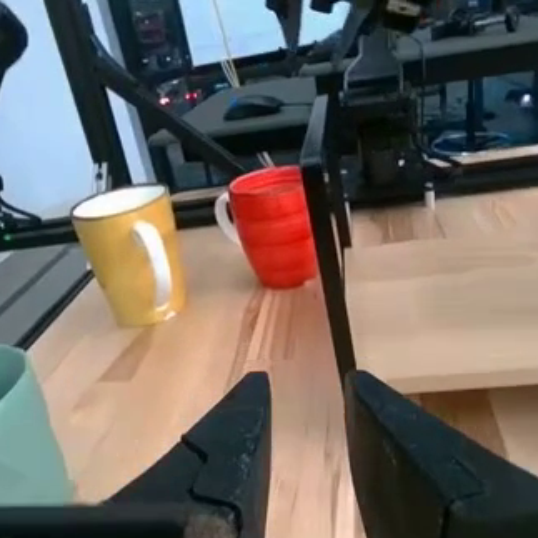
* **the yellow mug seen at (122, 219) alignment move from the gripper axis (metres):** 0.129 to the left, 0.041 down
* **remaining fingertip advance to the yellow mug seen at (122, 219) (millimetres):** 363
